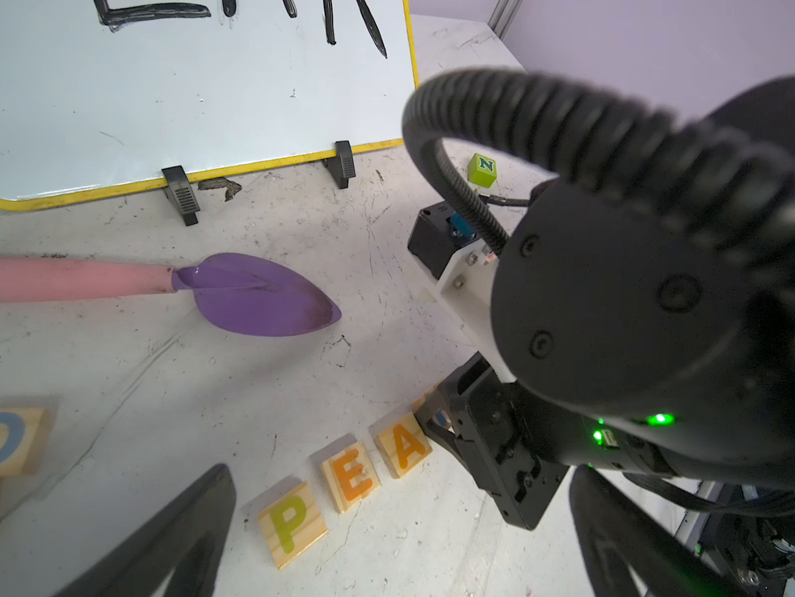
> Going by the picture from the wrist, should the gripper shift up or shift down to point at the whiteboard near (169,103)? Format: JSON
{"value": "up"}
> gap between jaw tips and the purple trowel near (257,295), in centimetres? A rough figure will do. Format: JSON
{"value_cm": 17}
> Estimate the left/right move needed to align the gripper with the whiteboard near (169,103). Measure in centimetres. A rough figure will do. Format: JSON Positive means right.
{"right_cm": -17}
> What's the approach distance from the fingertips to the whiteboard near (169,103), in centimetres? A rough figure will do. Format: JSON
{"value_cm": 21}
